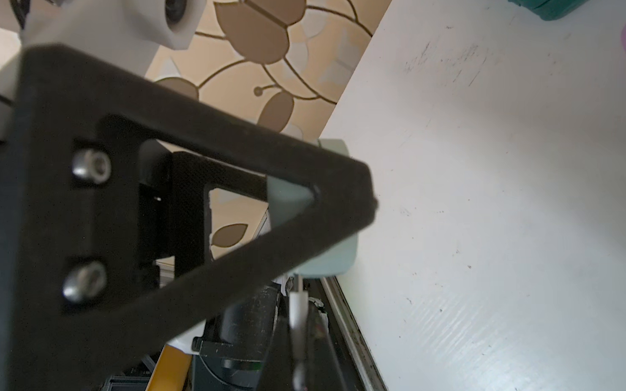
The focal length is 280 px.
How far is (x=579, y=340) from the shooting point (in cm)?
18.5

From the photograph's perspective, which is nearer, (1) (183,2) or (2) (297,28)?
(1) (183,2)

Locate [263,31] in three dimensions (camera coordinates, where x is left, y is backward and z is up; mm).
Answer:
(85, -465, 263)

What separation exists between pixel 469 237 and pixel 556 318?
0.07 metres

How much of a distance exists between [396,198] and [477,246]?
100 millimetres

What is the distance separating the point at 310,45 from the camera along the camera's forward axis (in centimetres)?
50.0

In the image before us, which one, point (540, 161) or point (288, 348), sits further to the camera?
point (540, 161)

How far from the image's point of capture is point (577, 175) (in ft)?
0.67

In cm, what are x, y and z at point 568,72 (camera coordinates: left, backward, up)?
(-19.1, -22.0, 8.7)

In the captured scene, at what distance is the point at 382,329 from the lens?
11.91 inches

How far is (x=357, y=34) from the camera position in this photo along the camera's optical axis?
1.681ft

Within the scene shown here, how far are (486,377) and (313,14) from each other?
0.50 m

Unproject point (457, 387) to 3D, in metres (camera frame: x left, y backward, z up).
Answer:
(-0.109, -0.234, -0.135)

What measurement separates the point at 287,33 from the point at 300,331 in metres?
0.50

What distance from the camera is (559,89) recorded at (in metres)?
0.22

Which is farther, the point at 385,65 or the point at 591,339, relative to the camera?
the point at 385,65

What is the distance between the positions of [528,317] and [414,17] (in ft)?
1.16

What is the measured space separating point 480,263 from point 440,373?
89mm

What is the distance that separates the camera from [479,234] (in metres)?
0.25

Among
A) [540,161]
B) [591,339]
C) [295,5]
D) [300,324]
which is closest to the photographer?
[300,324]

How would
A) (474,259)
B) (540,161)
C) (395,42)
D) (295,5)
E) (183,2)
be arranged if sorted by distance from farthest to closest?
(295,5), (395,42), (474,259), (540,161), (183,2)

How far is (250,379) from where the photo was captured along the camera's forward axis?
1.186ft

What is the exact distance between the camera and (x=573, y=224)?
0.20 meters
